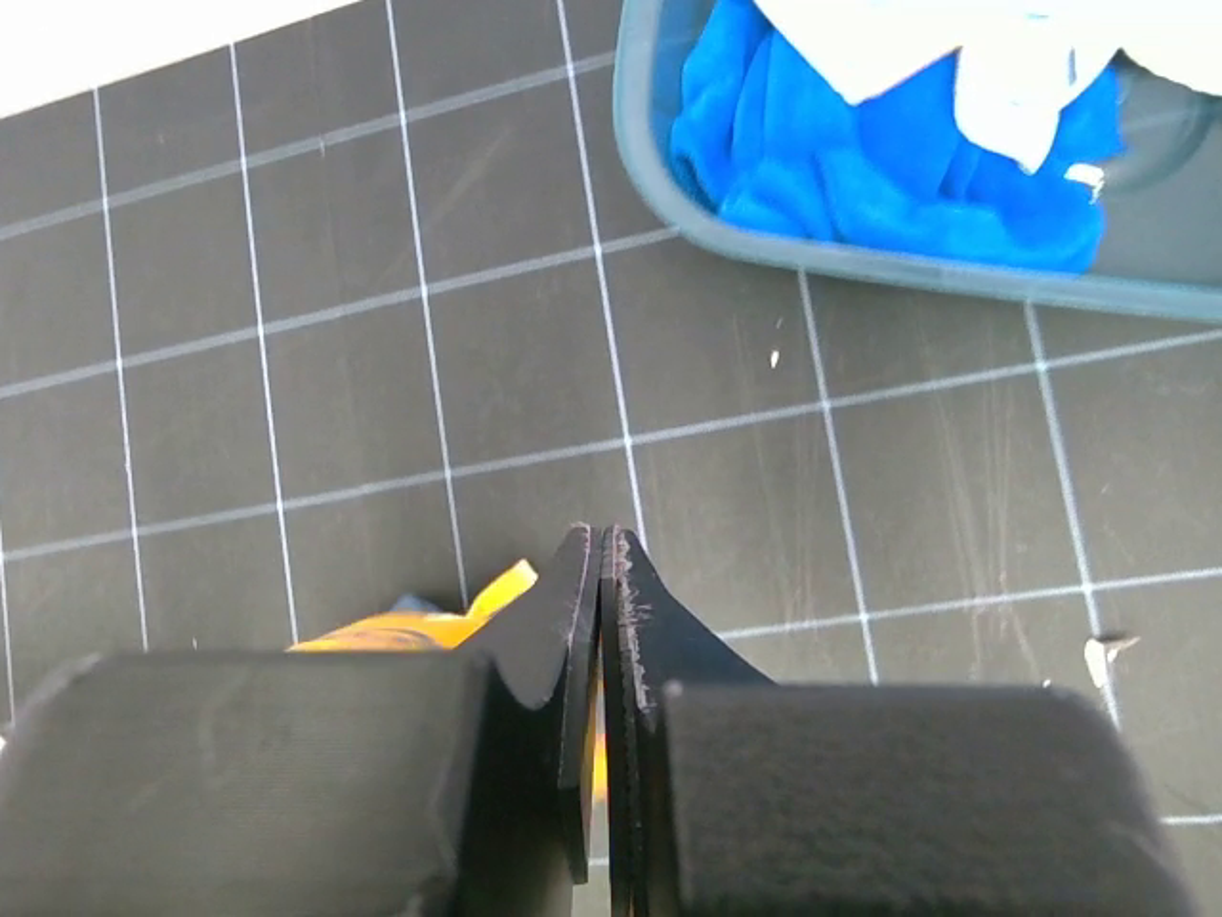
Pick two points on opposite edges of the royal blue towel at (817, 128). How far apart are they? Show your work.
True size ≈ 17.9 cm
Opposite edges: (684, 103), (1061, 174)
Apparent size = √((1061 - 684)² + (174 - 103)²) = 384 px
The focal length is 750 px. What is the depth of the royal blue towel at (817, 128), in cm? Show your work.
Depth = focal length × true size / apparent size = 750 × 17.9 / 384 = 35.0 cm
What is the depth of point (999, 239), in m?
0.321
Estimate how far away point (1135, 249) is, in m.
0.352
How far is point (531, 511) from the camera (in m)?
0.410
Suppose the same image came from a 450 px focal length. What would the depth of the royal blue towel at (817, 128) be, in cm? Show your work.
Depth = focal length × true size / apparent size = 450 × 17.9 / 384 = 21.0 cm
